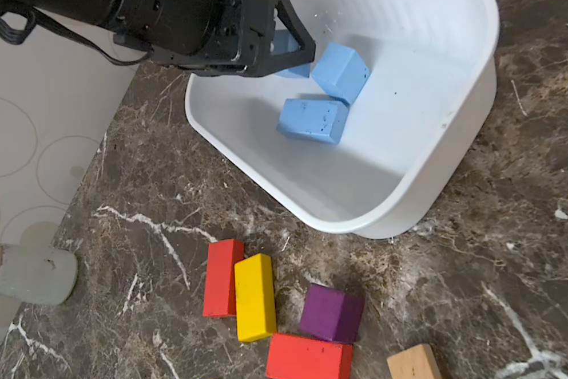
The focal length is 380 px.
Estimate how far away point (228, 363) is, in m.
0.314
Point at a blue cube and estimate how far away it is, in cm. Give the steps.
Pixel: (340, 74)
Edges: (320, 58), (363, 87)
Span in the image = √((363 - 320)² + (87 - 58)²) = 52 px
Real span ≈ 4.0 cm
Distance from the camera = focal length · real span / span in the image = 380 · 4.0 / 52 = 29.2 cm
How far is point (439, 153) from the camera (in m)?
0.211
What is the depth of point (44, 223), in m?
0.592
